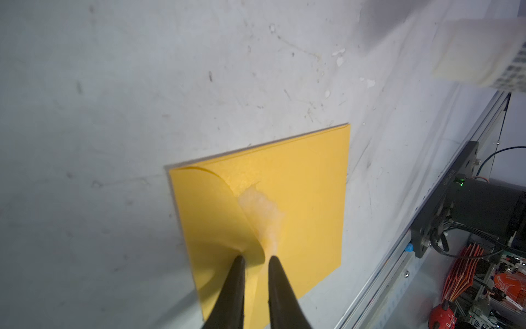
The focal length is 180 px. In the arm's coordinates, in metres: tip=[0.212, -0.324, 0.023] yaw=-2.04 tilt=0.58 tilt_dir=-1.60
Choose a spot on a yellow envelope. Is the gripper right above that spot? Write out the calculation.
Yellow envelope: pixel (260, 200)
Where the gripper would land: (254, 260)
Error right in the image ≈ 0.004 m
Error up in the image ≈ 0.031 m
Image right, in the arm's axes = (cos(yaw), sin(yaw)) = (cos(-2.04), sin(-2.04)) = (-0.452, -0.892)
Image up, in the arm's axes = (-sin(yaw), cos(yaw)) = (0.892, -0.452)
Move = error right · image right + error up · image up = 0.004 · (-0.452, -0.892) + 0.031 · (0.892, -0.452) = (0.026, -0.018) m
New position = tip + move = (0.212, -0.324) + (0.026, -0.018) = (0.238, -0.342) m
Length of the move = √(0.026² + (-0.018)²) = 0.032 m
Lined up (within 0.02 m)? 0.032 ≥ 0.02, so no
